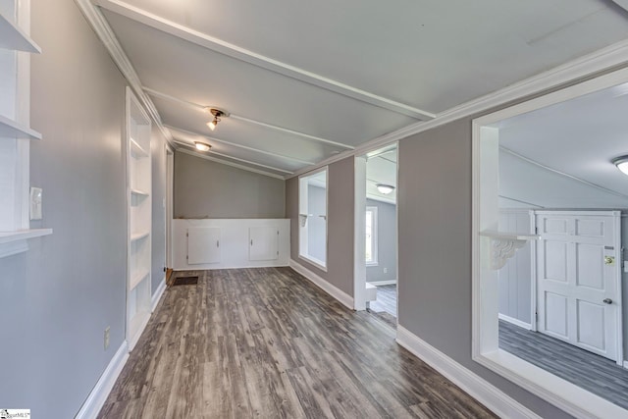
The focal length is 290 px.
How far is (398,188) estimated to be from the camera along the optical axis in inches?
112

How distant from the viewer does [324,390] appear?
2037 millimetres

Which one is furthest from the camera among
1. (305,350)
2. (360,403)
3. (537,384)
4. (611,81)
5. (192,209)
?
(192,209)

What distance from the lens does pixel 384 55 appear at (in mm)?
1584

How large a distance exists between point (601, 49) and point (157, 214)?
4271 mm

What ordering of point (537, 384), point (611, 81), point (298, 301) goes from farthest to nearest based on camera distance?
point (298, 301) > point (537, 384) > point (611, 81)

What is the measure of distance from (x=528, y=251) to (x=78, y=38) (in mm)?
5847

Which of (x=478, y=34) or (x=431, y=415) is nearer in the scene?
(x=478, y=34)

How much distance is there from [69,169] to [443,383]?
107 inches

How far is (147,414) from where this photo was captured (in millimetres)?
1770

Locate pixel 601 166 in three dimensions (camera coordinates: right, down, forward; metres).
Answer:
(2.49, -0.37, 2.51)

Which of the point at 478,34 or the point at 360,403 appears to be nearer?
the point at 478,34

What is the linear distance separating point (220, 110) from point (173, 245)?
3.80 metres

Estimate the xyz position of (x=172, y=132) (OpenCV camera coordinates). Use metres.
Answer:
(-2.28, -1.23, 4.65)

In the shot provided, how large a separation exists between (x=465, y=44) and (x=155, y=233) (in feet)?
12.3

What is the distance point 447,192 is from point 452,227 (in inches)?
10.5

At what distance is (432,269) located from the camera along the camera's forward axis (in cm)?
240

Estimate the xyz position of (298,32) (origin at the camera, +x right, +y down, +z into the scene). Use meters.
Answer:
(-0.08, -0.91, 1.50)

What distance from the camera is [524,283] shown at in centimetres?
473

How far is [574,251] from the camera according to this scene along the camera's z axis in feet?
13.4

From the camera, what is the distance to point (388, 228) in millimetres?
7215

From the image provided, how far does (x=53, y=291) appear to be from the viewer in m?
1.29
